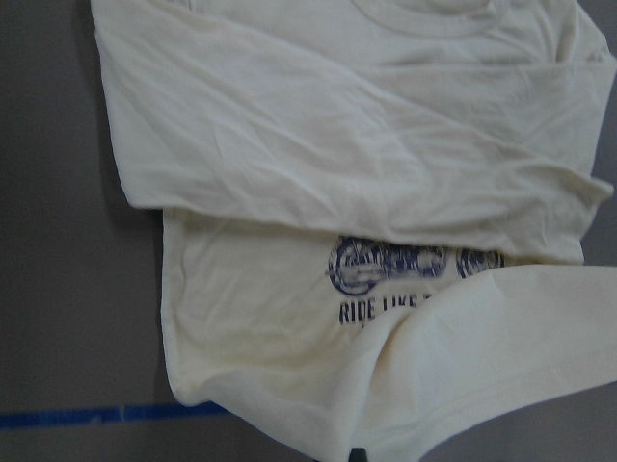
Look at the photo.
greater camera distance (the spot at pixel (147, 266), the spot at pixel (481, 128)) = spot at pixel (481, 128)
range to the spot at pixel (171, 291) (cm) = 31
straight-line distance the spot at pixel (171, 291) to the spot at pixel (481, 128) (cm) = 29
lens-to-spot at pixel (362, 60) distance (cm) = 35
depth reading for the spot at pixel (291, 237) (cm) = 34
sensor-to-spot at pixel (257, 326) distance (cm) = 33
